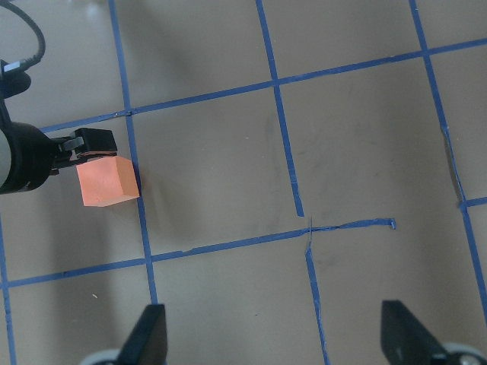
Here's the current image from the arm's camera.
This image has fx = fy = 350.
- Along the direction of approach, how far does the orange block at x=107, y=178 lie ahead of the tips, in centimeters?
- 33.5 centimeters
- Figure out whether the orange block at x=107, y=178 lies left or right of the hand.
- left
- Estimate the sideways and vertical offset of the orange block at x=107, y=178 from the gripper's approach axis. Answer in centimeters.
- left by 20.7 centimeters / up by 3.0 centimeters
